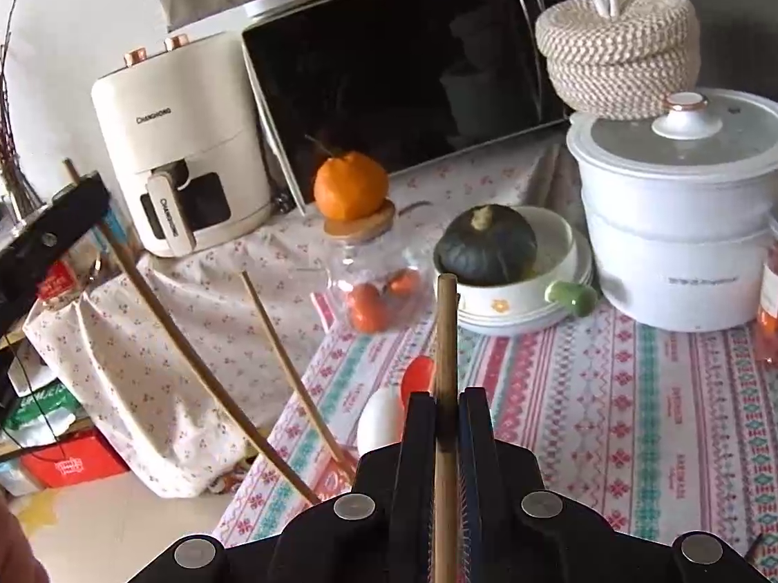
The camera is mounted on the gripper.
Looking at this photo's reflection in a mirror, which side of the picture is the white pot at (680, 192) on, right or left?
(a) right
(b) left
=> (b) left
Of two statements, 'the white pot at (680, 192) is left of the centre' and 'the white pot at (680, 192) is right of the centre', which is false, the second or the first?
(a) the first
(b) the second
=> (a) the first
